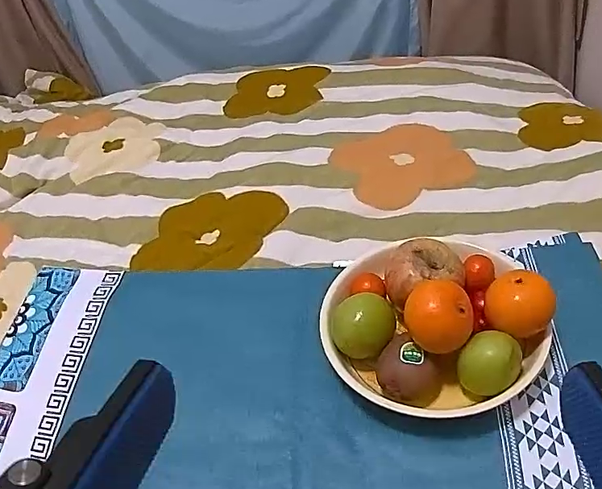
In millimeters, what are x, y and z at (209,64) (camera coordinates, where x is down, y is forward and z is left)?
(-639, 1668, 338)

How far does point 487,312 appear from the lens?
37.9cm

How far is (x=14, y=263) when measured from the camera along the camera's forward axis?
926 millimetres

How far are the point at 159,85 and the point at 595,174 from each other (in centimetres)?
118.9

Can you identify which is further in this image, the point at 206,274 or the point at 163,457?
the point at 206,274

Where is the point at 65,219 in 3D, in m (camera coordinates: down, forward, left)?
(-0.052, 1.009, 0.525)

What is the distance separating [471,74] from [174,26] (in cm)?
102.7

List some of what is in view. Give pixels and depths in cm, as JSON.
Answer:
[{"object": "fruits", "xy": [440, 315], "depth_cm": 35.1}, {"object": "table", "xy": [283, 488], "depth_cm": 34.5}, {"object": "bowl", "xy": [525, 375], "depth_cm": 35.3}]

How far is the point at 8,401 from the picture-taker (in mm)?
432

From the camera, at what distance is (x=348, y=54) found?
5.363 ft

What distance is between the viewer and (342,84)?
4.029 ft

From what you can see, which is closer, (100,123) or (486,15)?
(100,123)

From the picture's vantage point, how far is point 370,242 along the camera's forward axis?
0.825 metres

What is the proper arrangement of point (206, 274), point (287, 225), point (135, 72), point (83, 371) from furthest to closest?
1. point (135, 72)
2. point (287, 225)
3. point (206, 274)
4. point (83, 371)

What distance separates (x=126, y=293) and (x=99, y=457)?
1.582ft

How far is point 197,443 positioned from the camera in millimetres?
385

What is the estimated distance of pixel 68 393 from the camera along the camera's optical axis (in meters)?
0.436

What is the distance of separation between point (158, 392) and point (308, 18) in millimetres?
1652
